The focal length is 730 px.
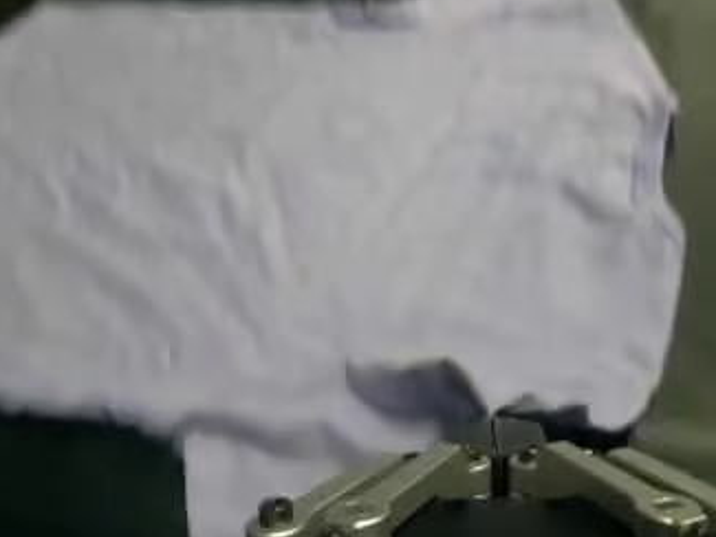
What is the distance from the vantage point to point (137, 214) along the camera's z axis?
0.437 metres

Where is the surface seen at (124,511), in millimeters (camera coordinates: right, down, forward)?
(-92, 97, 307)

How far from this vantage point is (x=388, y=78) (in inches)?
20.72

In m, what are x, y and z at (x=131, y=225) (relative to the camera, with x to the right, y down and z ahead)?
(-0.127, -0.025, 0.431)

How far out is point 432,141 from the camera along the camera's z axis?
45.8 cm

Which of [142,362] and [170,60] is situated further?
[170,60]

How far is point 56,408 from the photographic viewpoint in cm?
34.7

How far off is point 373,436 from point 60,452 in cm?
13.8

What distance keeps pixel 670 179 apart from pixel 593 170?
0.046 metres

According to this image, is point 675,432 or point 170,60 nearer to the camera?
point 675,432

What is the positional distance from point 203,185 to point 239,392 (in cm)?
16.3

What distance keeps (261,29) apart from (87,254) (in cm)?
28.1

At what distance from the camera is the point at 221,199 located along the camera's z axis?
1.435ft

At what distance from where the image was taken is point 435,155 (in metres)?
0.448

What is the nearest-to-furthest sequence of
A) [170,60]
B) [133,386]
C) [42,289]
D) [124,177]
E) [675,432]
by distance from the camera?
[675,432] → [133,386] → [42,289] → [124,177] → [170,60]

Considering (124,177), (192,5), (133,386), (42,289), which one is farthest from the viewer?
(192,5)

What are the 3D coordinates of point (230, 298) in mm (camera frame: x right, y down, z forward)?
(-63, 15, 376)

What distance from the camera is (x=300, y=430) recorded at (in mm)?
312

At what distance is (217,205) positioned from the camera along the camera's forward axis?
434 mm

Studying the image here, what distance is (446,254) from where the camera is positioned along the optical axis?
0.381 metres

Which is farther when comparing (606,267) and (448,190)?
(448,190)

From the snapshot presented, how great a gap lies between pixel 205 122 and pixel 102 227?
11.6 cm

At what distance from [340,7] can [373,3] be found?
0.029 m
